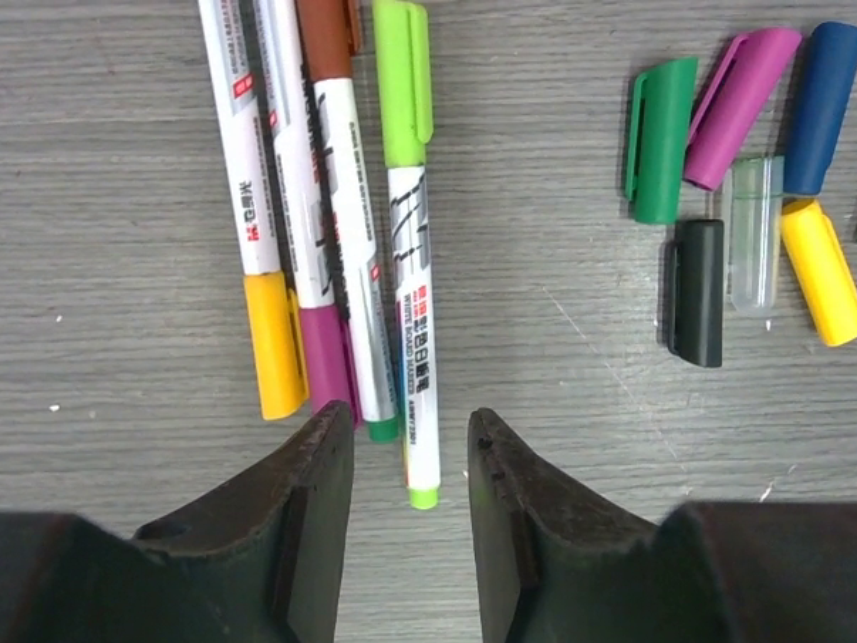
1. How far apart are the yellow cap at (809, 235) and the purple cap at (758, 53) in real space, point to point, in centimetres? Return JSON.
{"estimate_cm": 5.0}
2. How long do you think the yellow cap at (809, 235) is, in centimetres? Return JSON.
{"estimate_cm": 4.3}
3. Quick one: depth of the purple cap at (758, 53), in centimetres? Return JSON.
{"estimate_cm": 15.3}
